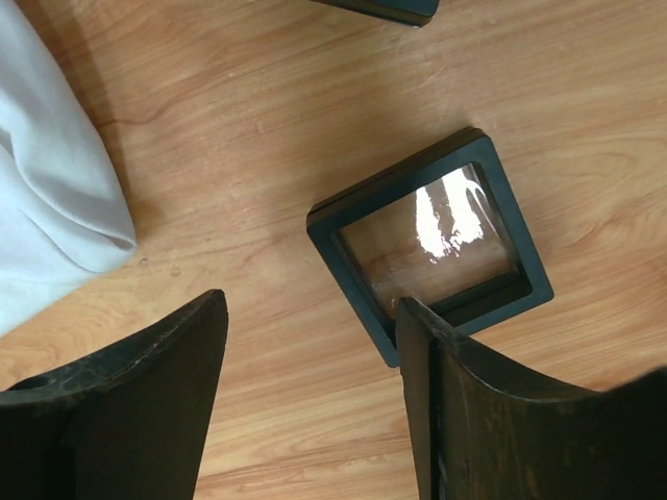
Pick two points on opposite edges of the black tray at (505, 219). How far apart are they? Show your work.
Actual span ≈ 7.2 cm
Edge pixels: (339, 287), (519, 209)
Span in pixels = √((519 − 339)² + (287 − 209)²) = 196 px
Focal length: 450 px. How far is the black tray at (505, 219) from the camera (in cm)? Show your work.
Depth = focal length × actual span / span in pixels = 450 × 7.2 / 196 = 16.5 cm
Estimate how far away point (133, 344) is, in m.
0.10
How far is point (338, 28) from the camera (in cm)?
15.1
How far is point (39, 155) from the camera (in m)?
0.15
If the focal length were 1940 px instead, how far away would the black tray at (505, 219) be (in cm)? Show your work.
Depth = focal length × actual span / span in pixels = 1940 × 7.2 / 196 = 71.3 cm
